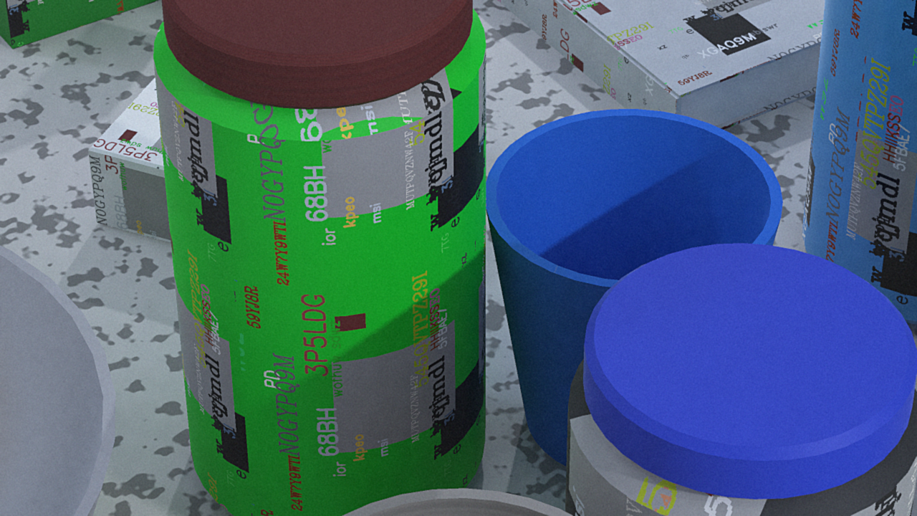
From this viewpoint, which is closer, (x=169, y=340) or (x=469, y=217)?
(x=469, y=217)

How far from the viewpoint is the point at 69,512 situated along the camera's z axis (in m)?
0.619

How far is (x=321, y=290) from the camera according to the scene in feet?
1.979

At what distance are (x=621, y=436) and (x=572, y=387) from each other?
3.2cm

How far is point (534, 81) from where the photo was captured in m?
0.826

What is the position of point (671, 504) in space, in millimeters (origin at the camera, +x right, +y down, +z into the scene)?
(45, 53, 546)

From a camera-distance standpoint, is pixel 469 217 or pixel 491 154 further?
pixel 491 154

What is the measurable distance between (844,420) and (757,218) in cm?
13.2

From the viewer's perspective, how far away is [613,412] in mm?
548

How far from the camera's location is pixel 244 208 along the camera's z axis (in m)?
0.593

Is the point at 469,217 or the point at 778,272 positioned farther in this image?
the point at 469,217

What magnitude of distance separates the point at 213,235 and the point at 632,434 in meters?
0.120

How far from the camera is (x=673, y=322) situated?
0.565 metres

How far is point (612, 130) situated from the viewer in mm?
684

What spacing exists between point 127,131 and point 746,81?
19.4cm

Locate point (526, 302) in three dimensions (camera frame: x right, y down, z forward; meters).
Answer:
(0.017, 0.011, 0.648)

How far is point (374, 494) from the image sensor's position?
64.6 cm

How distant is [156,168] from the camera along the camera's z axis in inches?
29.30

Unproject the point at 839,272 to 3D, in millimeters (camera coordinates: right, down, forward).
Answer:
(86, 3, 579)

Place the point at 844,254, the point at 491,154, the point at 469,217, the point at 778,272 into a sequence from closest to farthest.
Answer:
the point at 778,272 → the point at 469,217 → the point at 844,254 → the point at 491,154

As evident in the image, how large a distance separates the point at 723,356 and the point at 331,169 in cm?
9.9

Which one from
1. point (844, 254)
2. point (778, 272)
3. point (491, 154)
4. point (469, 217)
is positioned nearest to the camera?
point (778, 272)

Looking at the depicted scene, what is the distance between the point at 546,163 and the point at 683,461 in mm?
158
